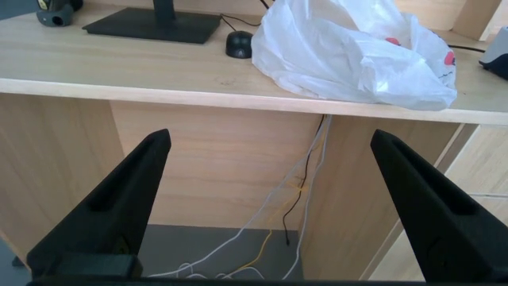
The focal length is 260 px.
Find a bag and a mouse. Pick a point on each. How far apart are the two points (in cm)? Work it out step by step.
Bag: pixel (358, 48), depth ~ 23.4 cm
Mouse: pixel (237, 44), depth ~ 41.5 cm
Offset across the image ~ 14.1 cm
Depth offset = 41.5 - 23.4 = 18.1 cm
Total distance = sqrt(offset across the image**2 + depth offset**2) = sqrt(14.1**2 + 18.1**2) = 22.9 cm
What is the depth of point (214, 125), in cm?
82.9
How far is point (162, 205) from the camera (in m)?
1.07
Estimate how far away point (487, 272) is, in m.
0.06
